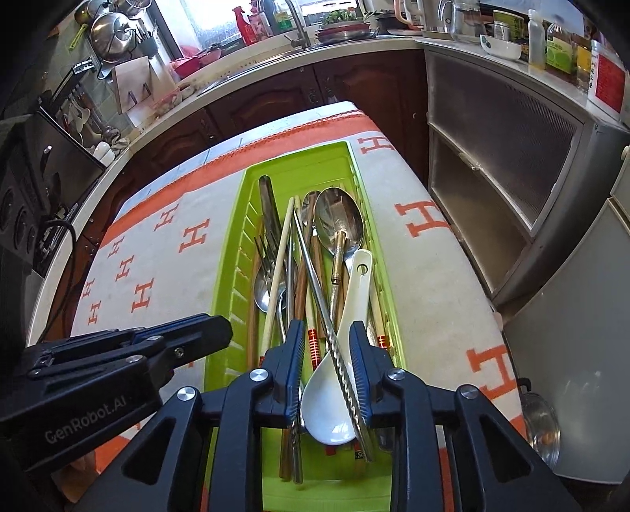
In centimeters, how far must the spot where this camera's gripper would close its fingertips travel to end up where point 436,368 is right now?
9.2

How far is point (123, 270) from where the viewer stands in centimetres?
33.9

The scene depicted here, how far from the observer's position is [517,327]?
587 millimetres

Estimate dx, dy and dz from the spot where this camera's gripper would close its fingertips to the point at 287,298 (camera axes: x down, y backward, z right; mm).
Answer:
(-12, -67, -33)

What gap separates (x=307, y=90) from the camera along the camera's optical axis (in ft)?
2.381

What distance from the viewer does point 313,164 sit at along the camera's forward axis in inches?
11.08

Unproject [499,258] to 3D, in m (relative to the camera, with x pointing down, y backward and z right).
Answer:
(-0.032, -0.684, 0.596)

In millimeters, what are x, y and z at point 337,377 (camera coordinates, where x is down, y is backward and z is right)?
(68, -140, 7)

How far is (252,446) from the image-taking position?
5.0cm

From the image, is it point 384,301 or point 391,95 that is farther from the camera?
point 391,95

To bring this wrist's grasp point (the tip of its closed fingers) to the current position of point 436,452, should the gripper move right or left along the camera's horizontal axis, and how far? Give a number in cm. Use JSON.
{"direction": "right", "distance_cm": 2.7}

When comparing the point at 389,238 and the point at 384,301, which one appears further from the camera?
the point at 389,238

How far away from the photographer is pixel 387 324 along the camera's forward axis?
14.9 cm

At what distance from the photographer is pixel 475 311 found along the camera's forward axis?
0.169 metres

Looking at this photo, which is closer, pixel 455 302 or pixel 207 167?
pixel 455 302

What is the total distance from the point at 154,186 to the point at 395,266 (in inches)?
25.85

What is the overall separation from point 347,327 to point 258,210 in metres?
0.189

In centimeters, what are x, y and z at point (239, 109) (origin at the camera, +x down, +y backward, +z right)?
(-60.2, -73.5, -33.0)

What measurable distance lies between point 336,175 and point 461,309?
214 millimetres

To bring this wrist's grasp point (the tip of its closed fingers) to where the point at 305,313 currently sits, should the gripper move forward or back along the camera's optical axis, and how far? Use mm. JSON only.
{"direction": "forward", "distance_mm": 64}

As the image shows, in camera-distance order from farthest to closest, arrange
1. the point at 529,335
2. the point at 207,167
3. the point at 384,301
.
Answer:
1. the point at 529,335
2. the point at 207,167
3. the point at 384,301

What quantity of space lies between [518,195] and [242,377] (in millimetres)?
722

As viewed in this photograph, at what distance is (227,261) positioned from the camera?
20.2 cm

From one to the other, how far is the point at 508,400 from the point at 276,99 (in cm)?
100.7

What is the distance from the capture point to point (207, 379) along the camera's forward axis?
0.456 ft

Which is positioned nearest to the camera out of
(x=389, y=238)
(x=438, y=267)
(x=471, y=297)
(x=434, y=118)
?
(x=471, y=297)

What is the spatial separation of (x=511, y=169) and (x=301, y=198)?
0.584 meters
